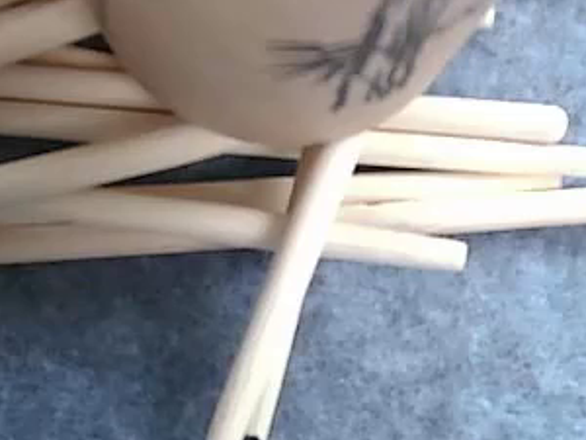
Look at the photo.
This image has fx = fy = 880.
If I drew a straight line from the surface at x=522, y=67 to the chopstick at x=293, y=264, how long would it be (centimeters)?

5.6 cm

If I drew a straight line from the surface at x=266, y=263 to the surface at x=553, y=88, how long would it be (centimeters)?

5.6 cm

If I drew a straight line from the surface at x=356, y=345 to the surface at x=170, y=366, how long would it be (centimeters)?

2.9 cm

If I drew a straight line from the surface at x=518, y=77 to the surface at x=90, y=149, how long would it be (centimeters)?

7.1 cm

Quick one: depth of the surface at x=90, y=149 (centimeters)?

12.4 cm

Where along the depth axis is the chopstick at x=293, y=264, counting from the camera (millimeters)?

122 mm

